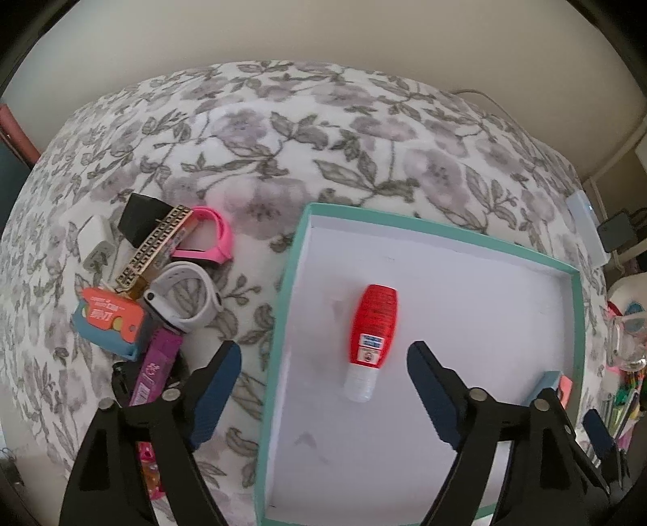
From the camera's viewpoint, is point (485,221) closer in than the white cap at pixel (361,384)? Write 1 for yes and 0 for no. 0
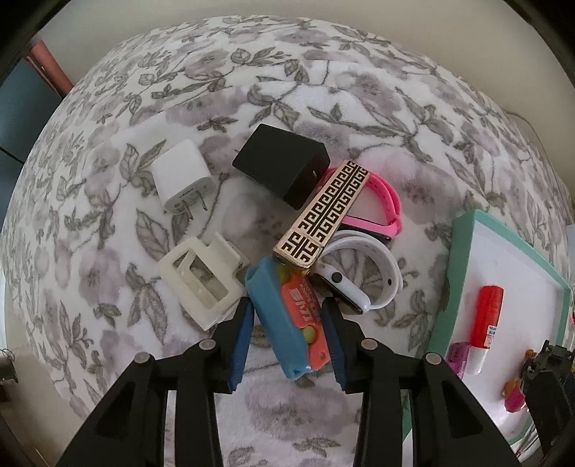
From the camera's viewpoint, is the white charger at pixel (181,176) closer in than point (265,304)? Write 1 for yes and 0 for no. 0
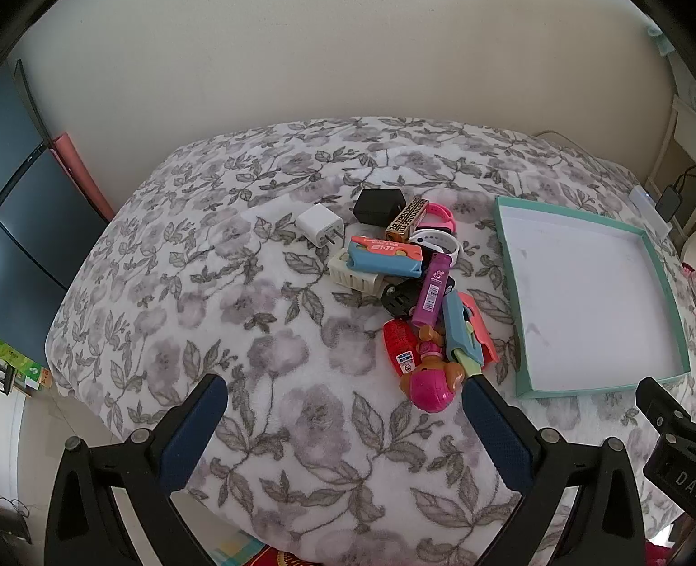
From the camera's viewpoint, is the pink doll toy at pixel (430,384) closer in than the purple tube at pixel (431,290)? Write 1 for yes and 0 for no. 1
